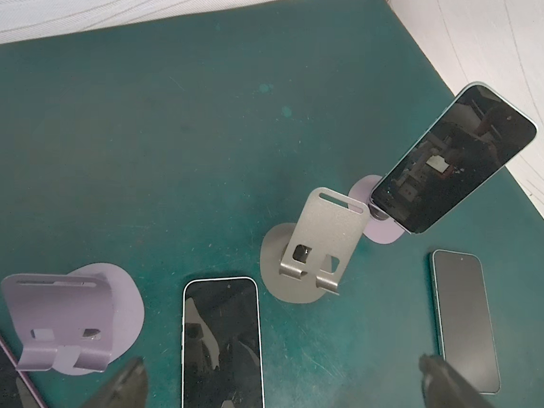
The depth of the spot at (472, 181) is 11in.
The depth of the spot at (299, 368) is 13in.
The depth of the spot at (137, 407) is 4in.
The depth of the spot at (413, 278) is 15in.
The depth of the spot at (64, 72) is 14in.
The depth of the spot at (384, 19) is 21in.
